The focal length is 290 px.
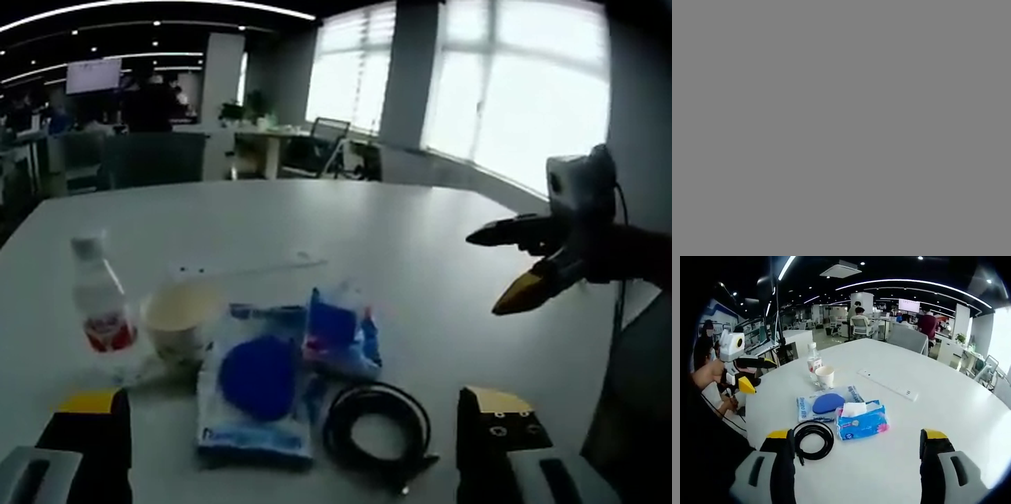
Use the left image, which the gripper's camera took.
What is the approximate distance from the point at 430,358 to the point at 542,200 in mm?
2104

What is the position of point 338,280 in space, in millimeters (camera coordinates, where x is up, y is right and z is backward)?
(-50, 5, -515)

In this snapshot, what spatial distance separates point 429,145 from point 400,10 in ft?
5.65

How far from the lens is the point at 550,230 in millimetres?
266

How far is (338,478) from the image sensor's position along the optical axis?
0.21 metres

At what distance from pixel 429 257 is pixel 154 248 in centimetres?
59.7

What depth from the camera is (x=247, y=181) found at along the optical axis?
0.99m

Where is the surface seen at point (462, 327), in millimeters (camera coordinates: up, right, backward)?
(-122, 210, -444)

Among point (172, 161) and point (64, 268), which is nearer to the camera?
point (64, 268)

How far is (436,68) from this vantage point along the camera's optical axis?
7.944 feet

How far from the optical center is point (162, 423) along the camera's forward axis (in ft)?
0.73

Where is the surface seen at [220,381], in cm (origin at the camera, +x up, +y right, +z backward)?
(-13.8, -11.9, -27.3)

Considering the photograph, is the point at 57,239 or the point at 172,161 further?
the point at 172,161

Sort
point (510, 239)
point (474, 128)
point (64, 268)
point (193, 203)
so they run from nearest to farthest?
point (510, 239), point (64, 268), point (193, 203), point (474, 128)

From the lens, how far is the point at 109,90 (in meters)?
2.05

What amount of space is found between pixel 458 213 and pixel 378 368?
87.6 cm

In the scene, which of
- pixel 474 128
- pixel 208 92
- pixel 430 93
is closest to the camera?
pixel 474 128

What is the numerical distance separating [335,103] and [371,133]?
942mm

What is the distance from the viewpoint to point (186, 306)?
0.932 feet

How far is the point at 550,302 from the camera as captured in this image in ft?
1.85

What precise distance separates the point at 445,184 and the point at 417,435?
261.2 cm

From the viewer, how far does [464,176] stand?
2.39 metres

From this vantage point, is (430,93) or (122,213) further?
(430,93)
